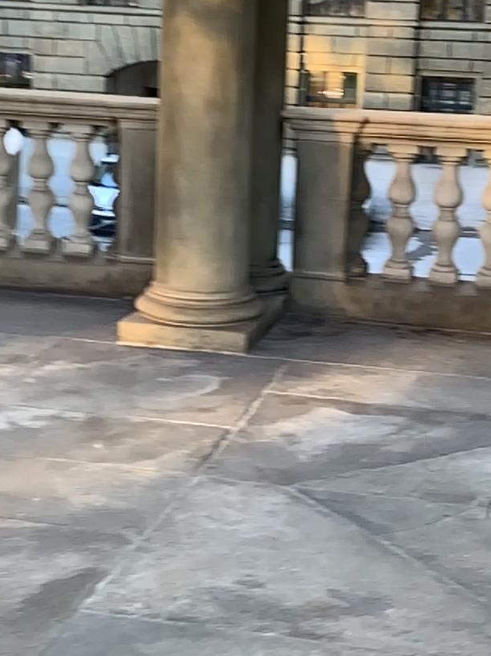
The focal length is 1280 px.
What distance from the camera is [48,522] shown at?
3600mm

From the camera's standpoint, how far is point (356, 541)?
3541mm

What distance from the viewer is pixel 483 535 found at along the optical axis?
3.60 meters

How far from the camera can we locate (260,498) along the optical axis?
3.84 metres

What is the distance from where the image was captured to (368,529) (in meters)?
3.63
